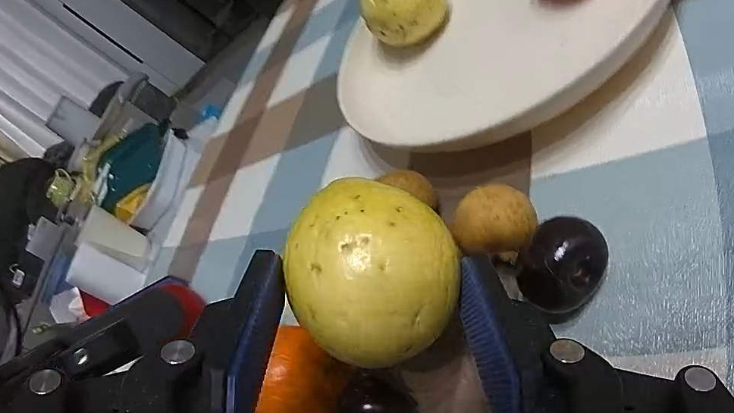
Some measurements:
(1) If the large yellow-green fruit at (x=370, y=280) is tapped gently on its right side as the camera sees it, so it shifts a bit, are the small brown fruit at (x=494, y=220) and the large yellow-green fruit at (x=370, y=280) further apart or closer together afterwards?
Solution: further apart
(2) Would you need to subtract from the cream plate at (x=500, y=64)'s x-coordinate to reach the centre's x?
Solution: yes
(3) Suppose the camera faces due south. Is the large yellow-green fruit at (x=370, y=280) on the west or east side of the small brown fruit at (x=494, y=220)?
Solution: east
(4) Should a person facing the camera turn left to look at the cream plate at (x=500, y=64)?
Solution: yes
